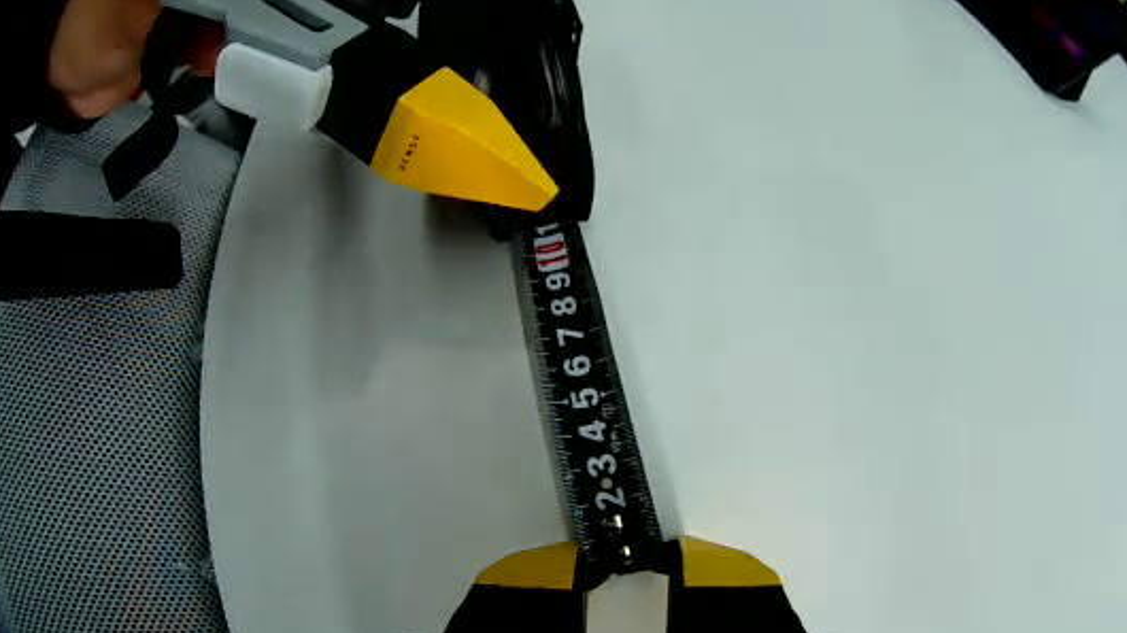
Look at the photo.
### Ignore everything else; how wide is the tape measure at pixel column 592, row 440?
0.022 meters

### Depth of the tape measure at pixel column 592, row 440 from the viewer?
0.116 meters

